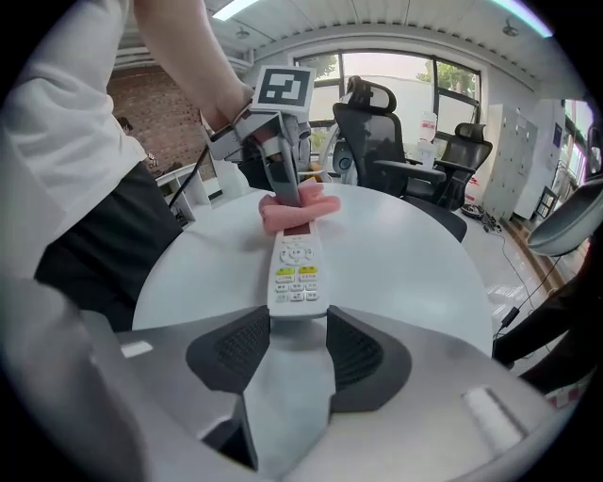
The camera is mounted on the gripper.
### Report the depth value at the remote near (296, 272). Round it.
0.12 meters.

### need distance the spot at (319, 124) to the remote near (296, 272)
Round it.
3.27 meters.

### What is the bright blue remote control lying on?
The remote is white, not blue; it's on a white table.

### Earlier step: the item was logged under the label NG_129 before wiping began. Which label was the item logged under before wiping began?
NG_129

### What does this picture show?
A fisheye view from a gripper over a round white table, where a white remote control lies and another gripper, held by a person, presses a pink cloth against it, with office chairs and windows behind.

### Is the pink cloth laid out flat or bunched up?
Bunched up

